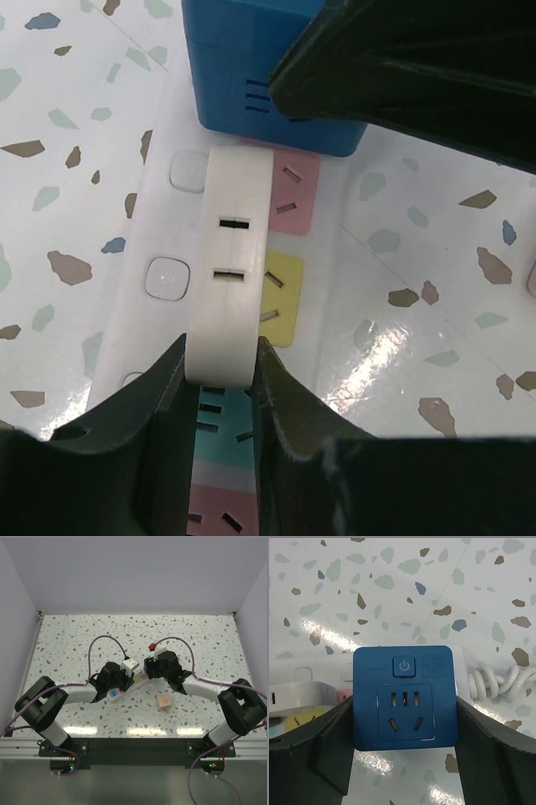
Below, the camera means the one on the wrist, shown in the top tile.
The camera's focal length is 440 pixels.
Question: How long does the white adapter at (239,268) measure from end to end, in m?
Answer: 0.060

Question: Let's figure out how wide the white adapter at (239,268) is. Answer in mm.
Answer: 15

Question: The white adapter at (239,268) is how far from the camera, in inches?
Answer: 4.0

